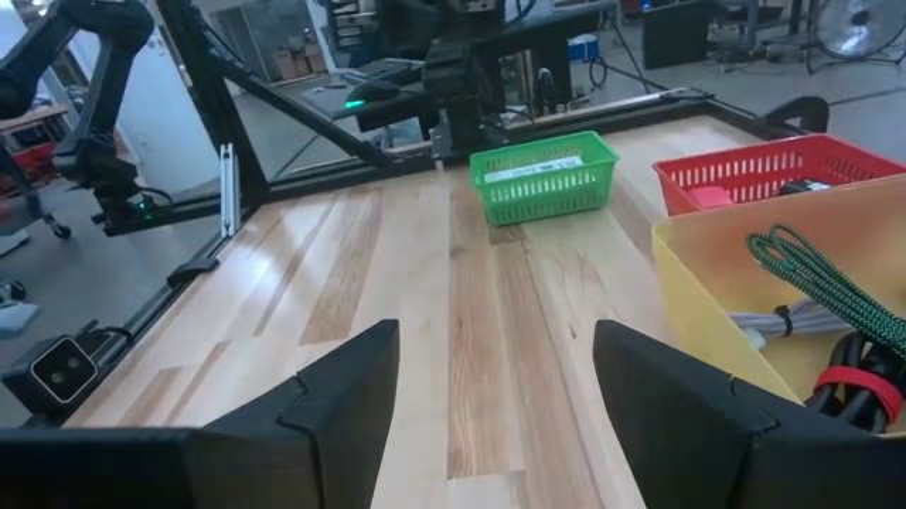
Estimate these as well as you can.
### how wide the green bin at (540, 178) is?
0.141 metres.

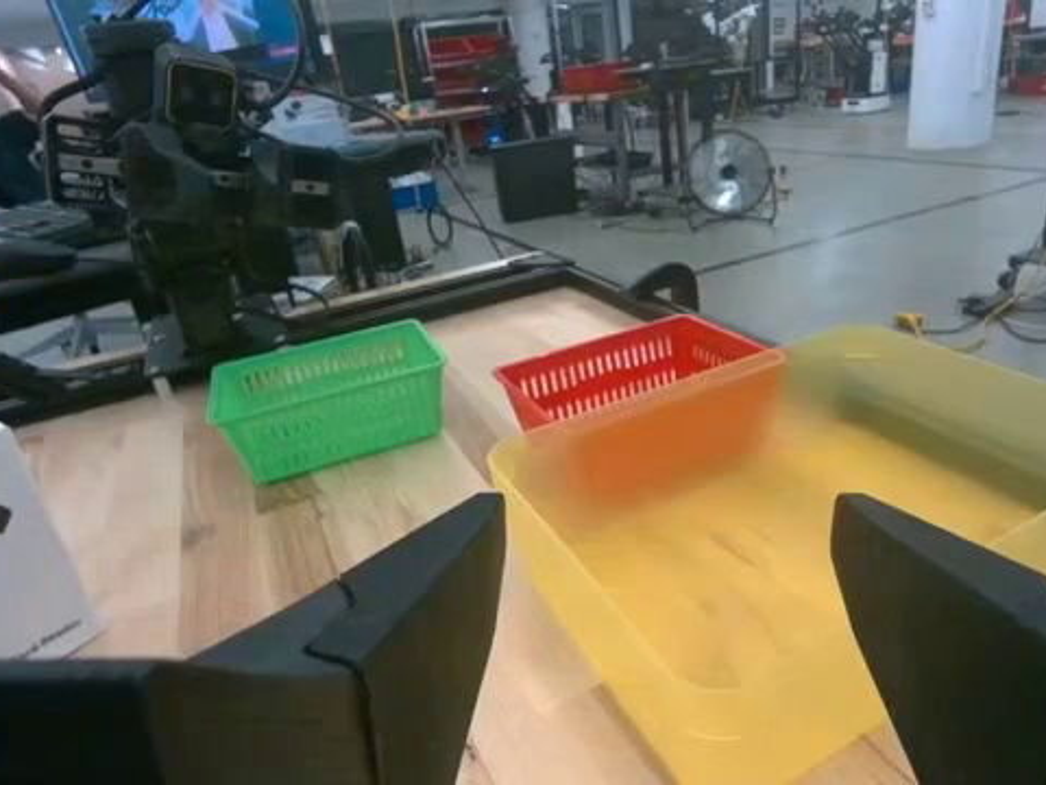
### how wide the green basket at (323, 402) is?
0.141 metres.

